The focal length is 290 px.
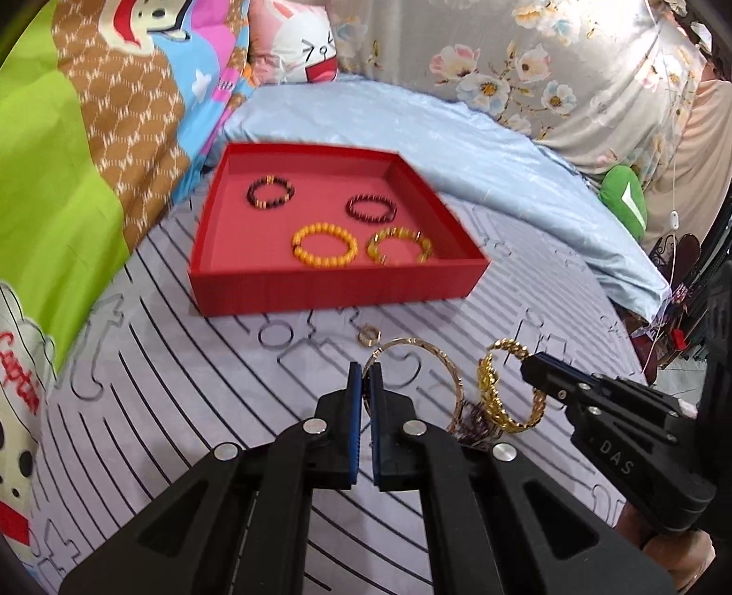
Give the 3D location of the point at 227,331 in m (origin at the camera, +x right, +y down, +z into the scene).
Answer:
(-0.100, 0.025, 0.193)

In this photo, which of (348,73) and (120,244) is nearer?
(120,244)

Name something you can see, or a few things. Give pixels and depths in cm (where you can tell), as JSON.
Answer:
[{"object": "thin gold bangle", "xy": [415, 341]}, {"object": "small gold ring", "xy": [369, 336]}, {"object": "leafy bangle", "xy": [492, 398]}, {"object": "red tray", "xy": [319, 289], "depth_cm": 20.4}]

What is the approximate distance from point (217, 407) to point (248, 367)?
0.035 metres

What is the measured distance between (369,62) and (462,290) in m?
1.064

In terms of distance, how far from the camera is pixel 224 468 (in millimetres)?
55

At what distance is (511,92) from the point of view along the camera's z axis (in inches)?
33.23

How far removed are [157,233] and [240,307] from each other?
0.486 ft

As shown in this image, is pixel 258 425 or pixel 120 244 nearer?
pixel 258 425

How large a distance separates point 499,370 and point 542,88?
1227 mm

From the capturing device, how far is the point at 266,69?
0.585 m

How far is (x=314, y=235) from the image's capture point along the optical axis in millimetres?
284

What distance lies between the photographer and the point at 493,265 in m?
0.329

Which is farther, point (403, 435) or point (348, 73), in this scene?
point (348, 73)

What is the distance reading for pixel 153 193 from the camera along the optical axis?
0.237m

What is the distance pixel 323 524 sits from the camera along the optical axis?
0.127m

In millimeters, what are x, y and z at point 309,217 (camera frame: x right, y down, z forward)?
(-62, -87, 303)

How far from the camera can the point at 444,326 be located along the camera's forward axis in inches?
9.60
